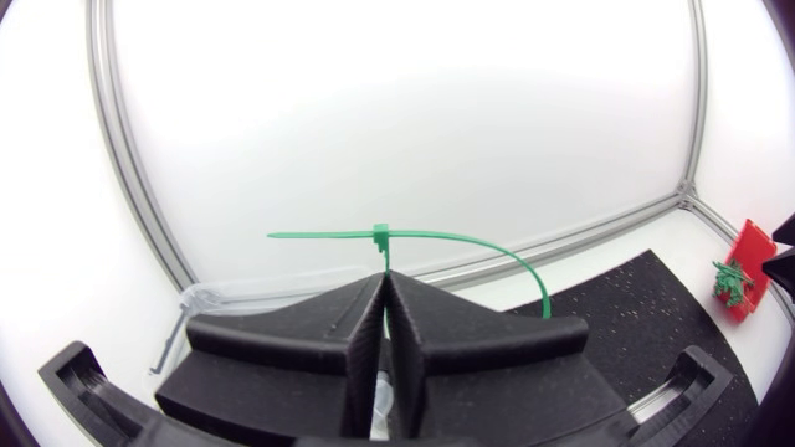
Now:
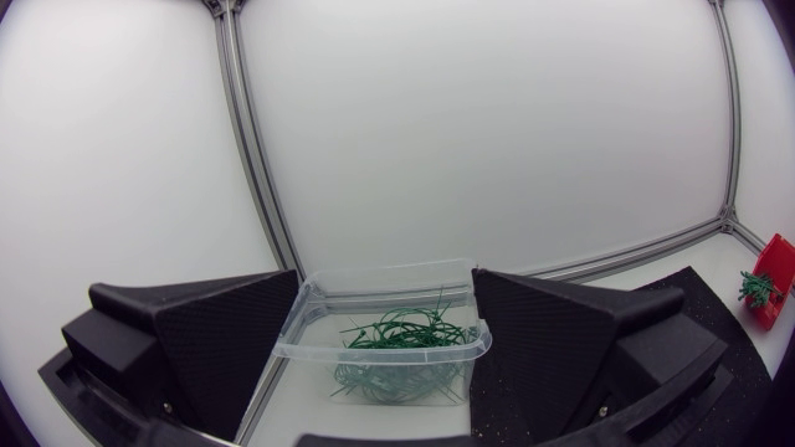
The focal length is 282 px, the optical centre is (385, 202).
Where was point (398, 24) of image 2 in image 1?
out of view
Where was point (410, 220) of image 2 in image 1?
[300, 208]
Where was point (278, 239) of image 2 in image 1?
[159, 242]
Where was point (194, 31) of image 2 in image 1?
out of view
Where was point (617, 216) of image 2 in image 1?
[567, 192]
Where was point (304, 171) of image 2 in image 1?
[174, 158]
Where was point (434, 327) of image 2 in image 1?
hidden
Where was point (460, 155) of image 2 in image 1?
[357, 122]
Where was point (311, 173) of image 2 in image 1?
[180, 159]
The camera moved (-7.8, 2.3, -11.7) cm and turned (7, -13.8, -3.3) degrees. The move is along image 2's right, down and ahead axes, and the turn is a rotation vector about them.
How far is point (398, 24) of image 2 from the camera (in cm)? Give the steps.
Same point in image 1: out of view, so can't triangulate
Depth by eye ≈ 42.4 cm
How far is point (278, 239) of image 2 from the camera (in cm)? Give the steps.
Same point in image 1: (159, 242)
Lens distortion: too large to triangulate
Depth by eye ≈ 57.2 cm
